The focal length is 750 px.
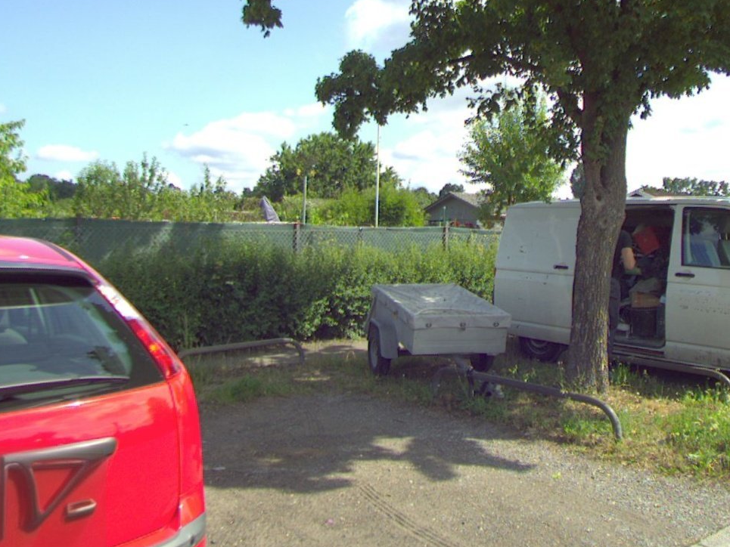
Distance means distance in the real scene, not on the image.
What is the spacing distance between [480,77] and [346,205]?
13.8 metres

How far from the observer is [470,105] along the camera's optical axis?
20.8 ft

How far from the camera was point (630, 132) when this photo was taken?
21.7ft

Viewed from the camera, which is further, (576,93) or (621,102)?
(576,93)

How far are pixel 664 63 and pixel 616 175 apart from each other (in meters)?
1.20

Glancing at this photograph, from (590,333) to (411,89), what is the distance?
10.6 feet

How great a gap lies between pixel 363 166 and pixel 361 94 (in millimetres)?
51899

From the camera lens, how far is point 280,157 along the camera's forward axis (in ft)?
199

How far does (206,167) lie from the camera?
901 inches

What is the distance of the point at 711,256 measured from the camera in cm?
780

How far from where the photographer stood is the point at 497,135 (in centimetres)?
1989

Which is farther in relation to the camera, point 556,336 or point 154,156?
point 154,156

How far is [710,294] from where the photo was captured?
727cm

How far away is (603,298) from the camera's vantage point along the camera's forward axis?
6506mm

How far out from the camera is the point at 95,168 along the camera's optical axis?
75.3ft

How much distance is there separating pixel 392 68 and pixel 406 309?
2215 millimetres

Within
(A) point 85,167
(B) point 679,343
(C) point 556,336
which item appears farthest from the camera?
(A) point 85,167

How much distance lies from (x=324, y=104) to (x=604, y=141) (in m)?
3.55

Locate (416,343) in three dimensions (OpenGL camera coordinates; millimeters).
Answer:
(490, -629, -7078)

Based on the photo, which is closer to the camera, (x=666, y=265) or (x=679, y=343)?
(x=679, y=343)

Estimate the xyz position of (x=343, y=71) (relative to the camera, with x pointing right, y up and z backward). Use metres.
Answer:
(-0.26, 2.33, -8.88)

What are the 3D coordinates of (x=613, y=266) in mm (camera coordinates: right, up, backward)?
(2559, 70, -7690)

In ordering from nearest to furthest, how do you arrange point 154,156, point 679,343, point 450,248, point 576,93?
1. point 576,93
2. point 679,343
3. point 450,248
4. point 154,156
